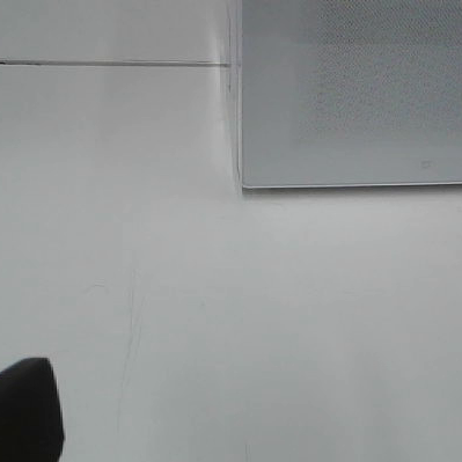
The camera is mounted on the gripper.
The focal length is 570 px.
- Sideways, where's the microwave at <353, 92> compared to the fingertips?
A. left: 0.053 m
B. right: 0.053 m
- B.
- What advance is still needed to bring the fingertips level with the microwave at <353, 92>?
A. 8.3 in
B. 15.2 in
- B.
